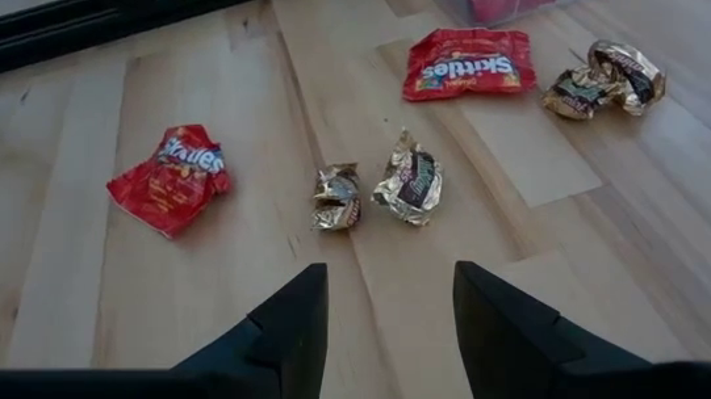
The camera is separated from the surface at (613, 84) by 25 cm.
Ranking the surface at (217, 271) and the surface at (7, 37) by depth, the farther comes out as the surface at (7, 37).
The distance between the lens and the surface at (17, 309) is 22 cm.
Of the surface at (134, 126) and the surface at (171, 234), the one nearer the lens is the surface at (171, 234).
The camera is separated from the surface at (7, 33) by 39 cm.
